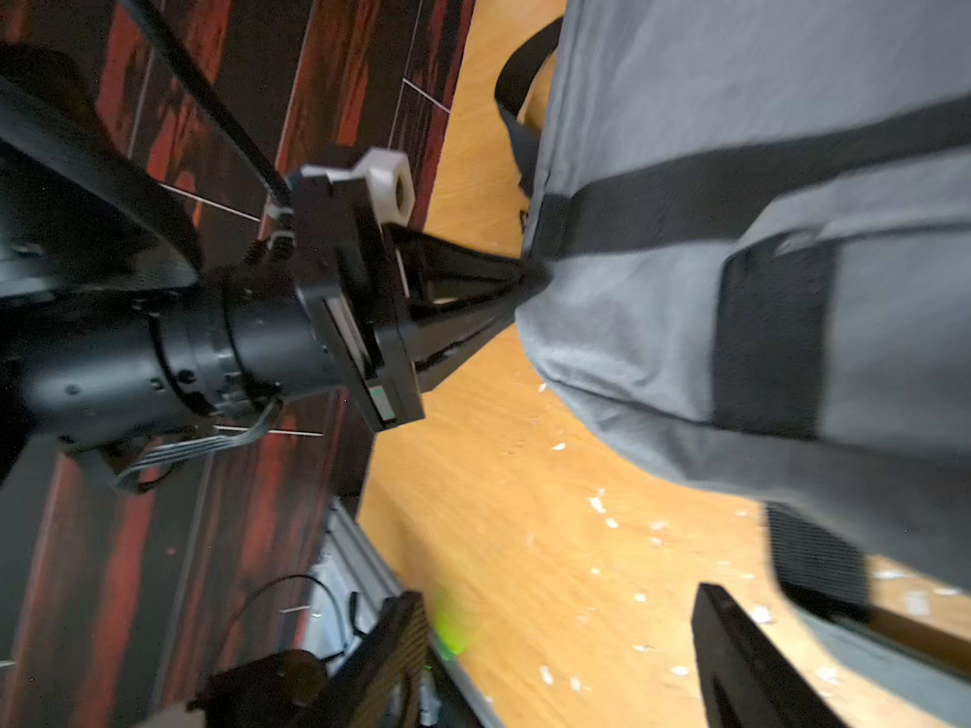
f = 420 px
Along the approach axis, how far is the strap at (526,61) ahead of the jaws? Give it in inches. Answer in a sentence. Moving straight along its axis, the tool tip reaches the level of the strap at (526,61) after 15.3 in.
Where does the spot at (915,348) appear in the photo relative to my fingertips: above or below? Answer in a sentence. In the photo, the spot at (915,348) is above the fingertips.
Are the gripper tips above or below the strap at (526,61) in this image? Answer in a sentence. In the image, the gripper tips are below the strap at (526,61).
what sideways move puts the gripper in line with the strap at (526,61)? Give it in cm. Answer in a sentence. Relative to the jaws, the side-to-side position of the strap at (526,61) is 2.0 cm to the left.
